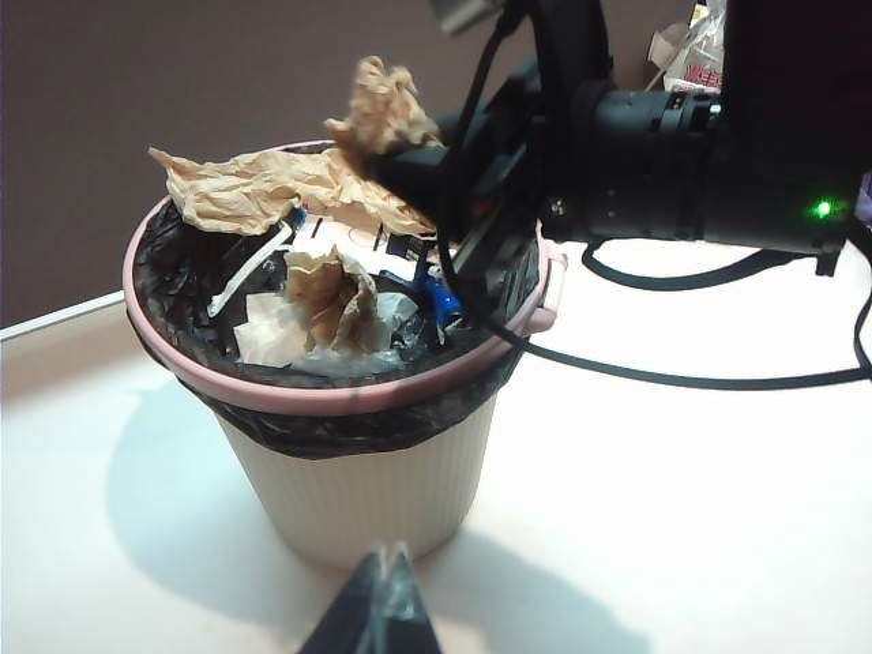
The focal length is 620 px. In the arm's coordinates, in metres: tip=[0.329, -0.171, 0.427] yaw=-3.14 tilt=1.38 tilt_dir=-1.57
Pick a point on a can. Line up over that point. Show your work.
Can: at (369, 492)
Spot straight below the gripper: below the image
Error right in the image ≈ -0.042 m
Error up in the image ≈ 0.184 m
Image right, in the arm's axes = (cos(yaw), sin(yaw)) = (cos(-3.14), sin(-3.14)) = (-1.000, -0.002)
Image up, in the arm's axes = (-sin(yaw), cos(yaw)) = (0.002, -1.000)
Move = error right * image right + error up * image up = -0.042 * (-1.000, -0.002) + 0.184 * (0.002, -1.000) = (0.042, -0.184) m
New position = tip + move = (0.329, -0.171) + (0.042, -0.184) = (0.371, -0.355) m
Distance to move = sqrt(0.042^2 + (-0.184)^2) = 0.189 m
Lined up before moving (within 0.02 m)? 0.189 >= 0.02, so no
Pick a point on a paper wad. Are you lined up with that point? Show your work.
Paper wad: at (384, 111)
Spot straight below the gripper: below the image
Error right in the image ≈ -0.023 m
Error up in the image ≈ 0.231 m
Image right, in the arm's axes = (cos(yaw), sin(yaw)) = (cos(-3.14), sin(-3.14)) = (-1.000, -0.002)
Image up, in the arm's axes = (-sin(yaw), cos(yaw)) = (0.002, -1.000)
Move = error right * image right + error up * image up = -0.023 * (-1.000, -0.002) + 0.231 * (0.002, -1.000) = (0.023, -0.231) m
New position = tip + move = (0.329, -0.171) + (0.023, -0.231) = (0.352, -0.402) m
Distance to move = sqrt(0.023^2 + (-0.231)^2) = 0.232 m
Lined up (within 0.02 m)? 0.232 >= 0.02, so no
